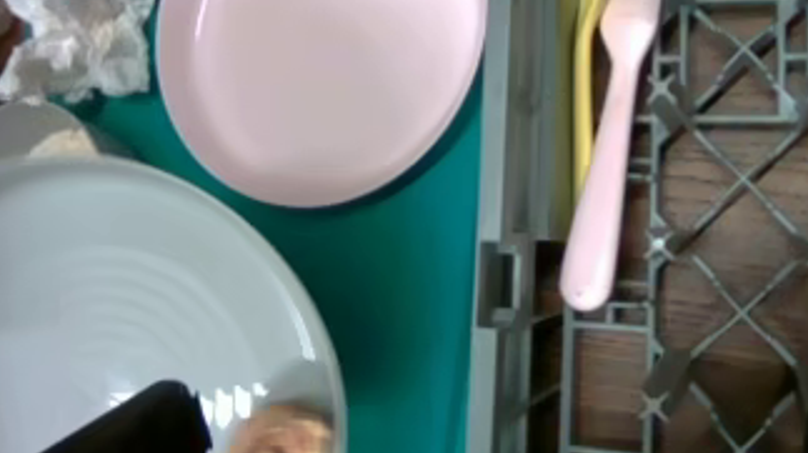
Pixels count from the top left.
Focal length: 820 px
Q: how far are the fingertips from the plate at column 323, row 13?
roughly 35.3 centimetres
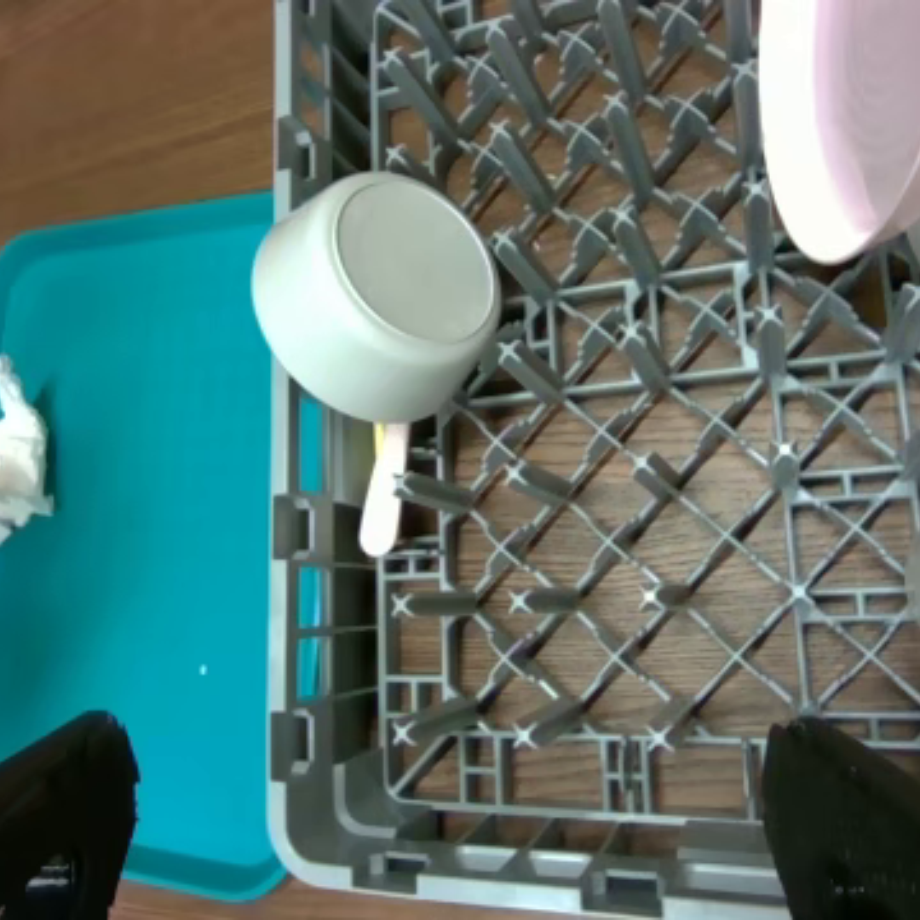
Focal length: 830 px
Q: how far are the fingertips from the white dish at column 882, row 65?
roughly 33.8 centimetres
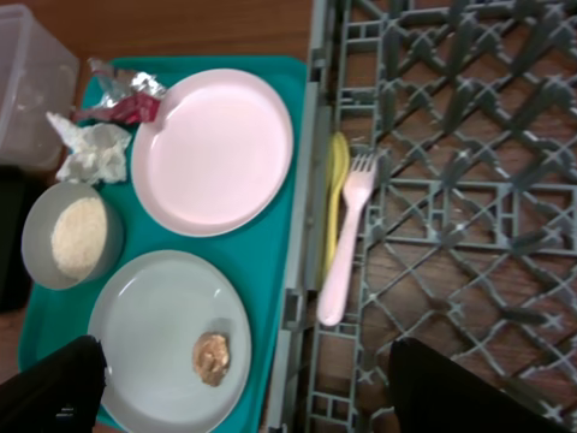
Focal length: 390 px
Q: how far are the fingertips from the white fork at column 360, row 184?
roughly 27.4 centimetres
